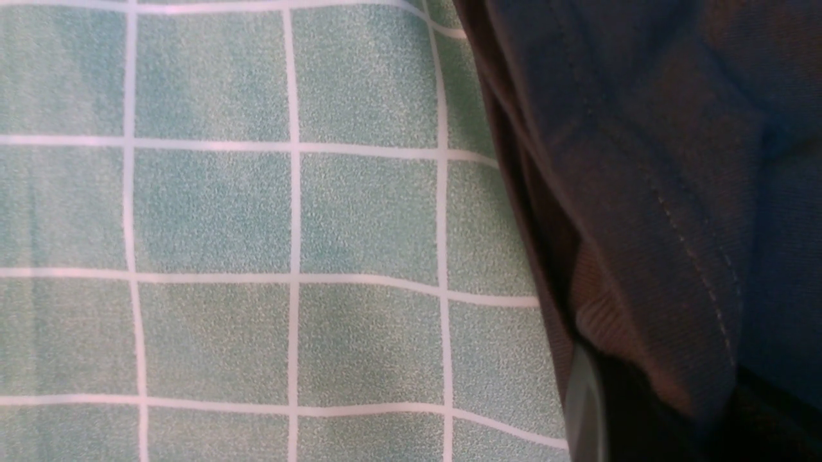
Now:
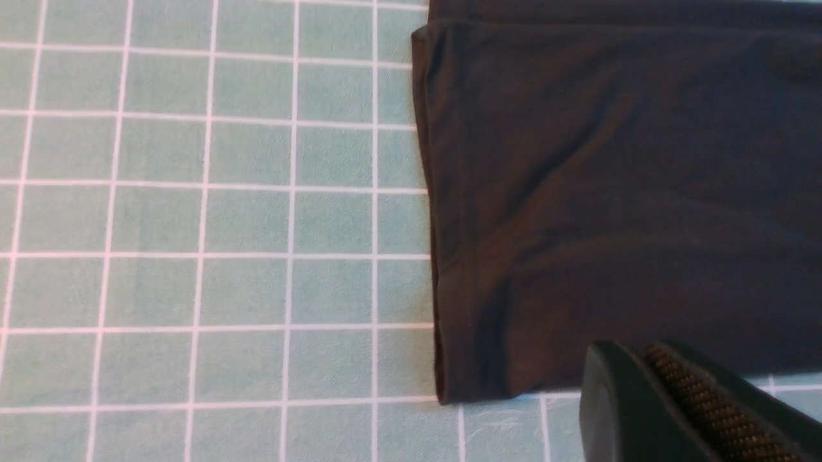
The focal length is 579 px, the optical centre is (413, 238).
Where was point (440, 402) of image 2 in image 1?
out of view
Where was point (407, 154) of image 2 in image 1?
[515, 325]
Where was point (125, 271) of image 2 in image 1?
out of view
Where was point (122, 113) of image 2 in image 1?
out of view
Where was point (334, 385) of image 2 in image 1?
out of view
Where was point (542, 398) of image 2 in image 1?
out of view
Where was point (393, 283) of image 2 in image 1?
out of view
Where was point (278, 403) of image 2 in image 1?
out of view
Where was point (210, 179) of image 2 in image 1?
[146, 380]
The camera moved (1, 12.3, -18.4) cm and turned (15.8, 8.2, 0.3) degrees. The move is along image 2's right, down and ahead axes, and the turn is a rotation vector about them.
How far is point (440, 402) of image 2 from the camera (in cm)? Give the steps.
In image 1: out of view, so can't triangulate
Depth ≈ 31.7 cm
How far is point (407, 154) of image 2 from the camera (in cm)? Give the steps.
In image 1: (515, 325)
Lens distortion: small
Without the rotation = (515, 325) rotated by (-15.8, -8.2, -0.3) degrees = (436, 497)
Parallax in y = 497 - 154 = 343 px
Pixels from centre = 497 - 238 = 259 px
Depth = (focal length × move down - pixels from centre × move ahead) / parallax = (579 × 12.3 - 259 × (-18.4)) / 343 = (7121.7 - (-4765.6)) / 343 = 11887.3 / 343 = 34.7 cm
